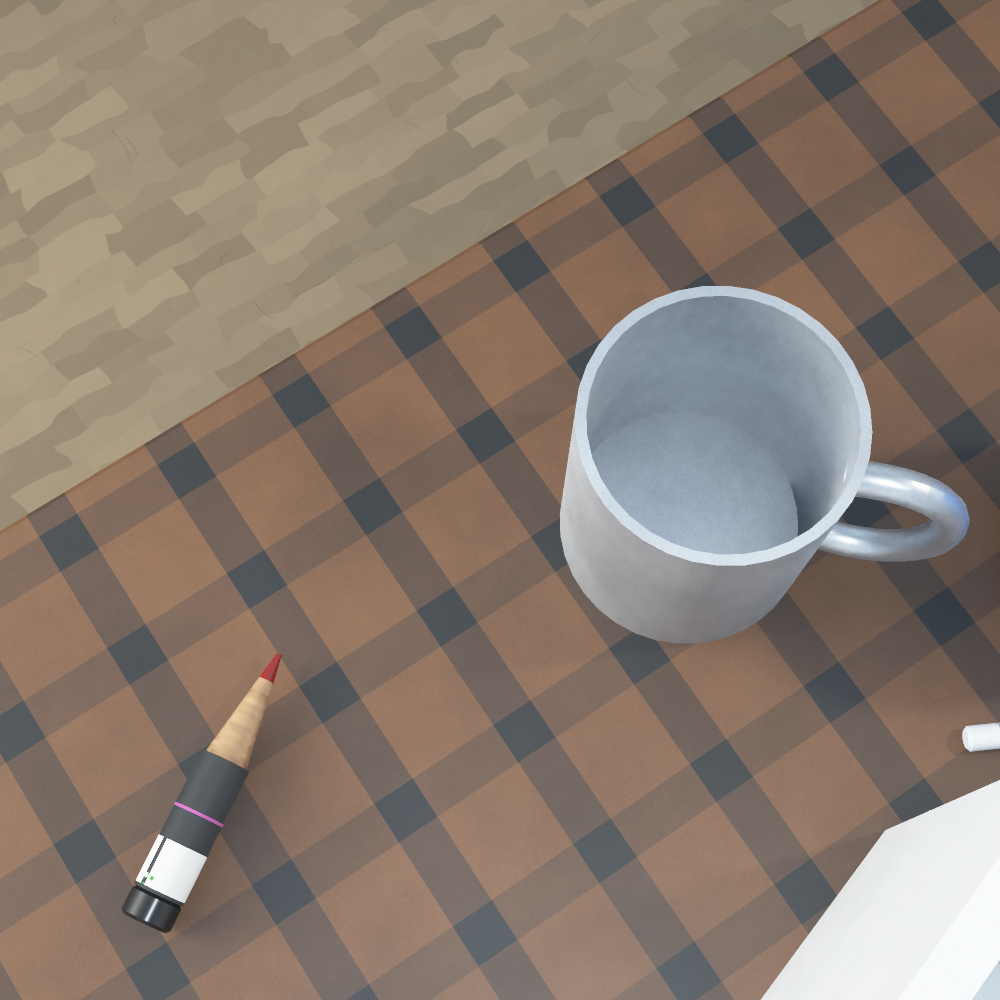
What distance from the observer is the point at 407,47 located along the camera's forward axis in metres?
1.471

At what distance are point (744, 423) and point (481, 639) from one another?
0.353 ft

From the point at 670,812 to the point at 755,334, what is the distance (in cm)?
14.6

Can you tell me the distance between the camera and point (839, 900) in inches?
18.88

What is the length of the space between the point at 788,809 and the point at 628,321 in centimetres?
16.1

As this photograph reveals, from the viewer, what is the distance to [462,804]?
49.8 cm

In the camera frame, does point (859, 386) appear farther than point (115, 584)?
No

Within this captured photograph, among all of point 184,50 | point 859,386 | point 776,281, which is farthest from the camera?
point 184,50

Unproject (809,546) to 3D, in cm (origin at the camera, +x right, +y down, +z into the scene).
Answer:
(8.0, 1.2, 42.9)

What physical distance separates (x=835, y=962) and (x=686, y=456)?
0.174 metres

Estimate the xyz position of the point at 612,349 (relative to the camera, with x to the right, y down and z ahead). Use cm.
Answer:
(3.0, -4.0, 44.3)

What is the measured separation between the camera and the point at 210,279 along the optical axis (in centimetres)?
140.4

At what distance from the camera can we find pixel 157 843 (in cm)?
48.1

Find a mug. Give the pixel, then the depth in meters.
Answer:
[726,466], 0.525 meters

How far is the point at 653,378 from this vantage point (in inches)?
19.53

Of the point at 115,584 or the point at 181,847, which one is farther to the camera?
the point at 115,584

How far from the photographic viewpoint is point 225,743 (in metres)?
0.489

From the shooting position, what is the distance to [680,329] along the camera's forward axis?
18.23 inches
